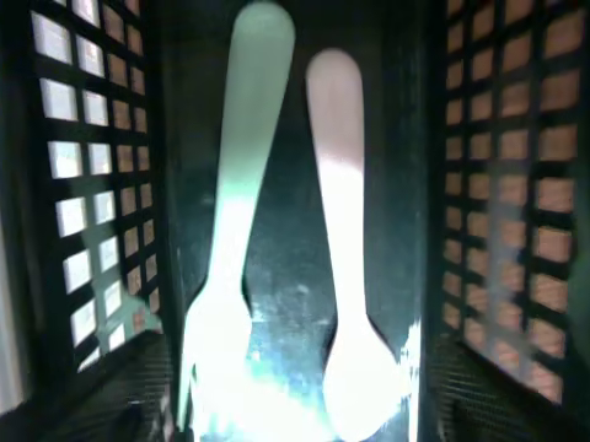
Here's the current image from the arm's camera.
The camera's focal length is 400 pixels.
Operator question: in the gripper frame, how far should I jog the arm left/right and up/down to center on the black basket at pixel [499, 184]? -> 2.5 in to the right, 1.2 in up
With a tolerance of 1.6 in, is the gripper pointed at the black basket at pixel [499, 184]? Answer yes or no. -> No
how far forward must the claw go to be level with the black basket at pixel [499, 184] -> ~1.8 in
